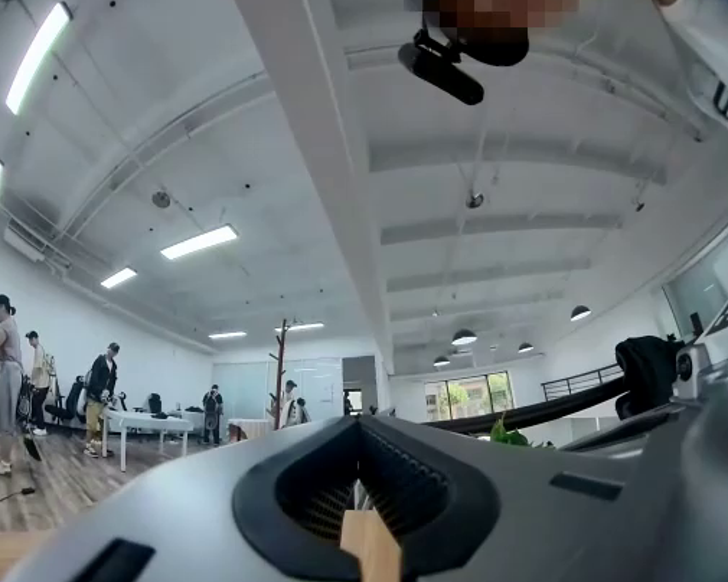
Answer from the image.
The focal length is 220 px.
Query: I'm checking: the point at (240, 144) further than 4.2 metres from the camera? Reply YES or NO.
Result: NO
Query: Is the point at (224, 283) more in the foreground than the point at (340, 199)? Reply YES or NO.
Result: NO
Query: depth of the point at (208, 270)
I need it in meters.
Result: 3.84
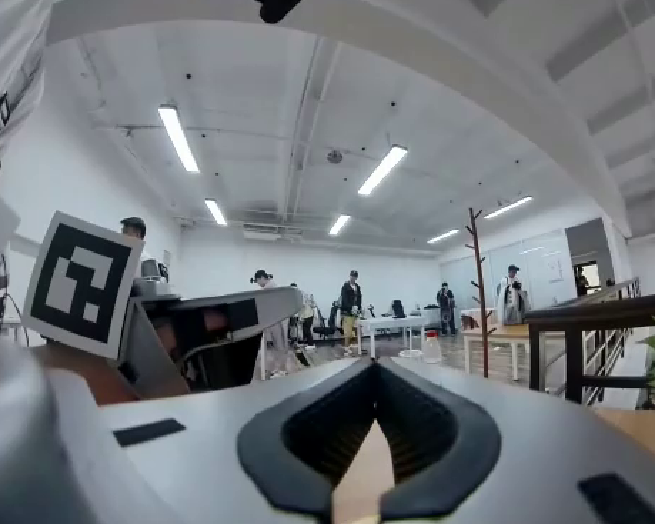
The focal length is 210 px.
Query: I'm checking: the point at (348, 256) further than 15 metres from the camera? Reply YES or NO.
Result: NO
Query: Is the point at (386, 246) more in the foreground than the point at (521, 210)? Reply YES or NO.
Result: NO
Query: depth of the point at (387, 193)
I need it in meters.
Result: 4.74
